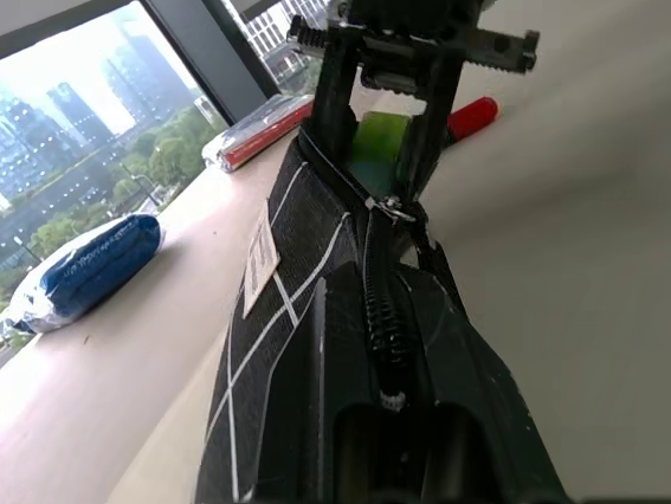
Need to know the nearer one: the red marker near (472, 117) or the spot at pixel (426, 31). The spot at pixel (426, 31)
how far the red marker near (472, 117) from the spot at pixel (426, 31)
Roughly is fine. 14cm
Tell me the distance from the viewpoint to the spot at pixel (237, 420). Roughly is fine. 14cm
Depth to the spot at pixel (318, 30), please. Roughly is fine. 19cm
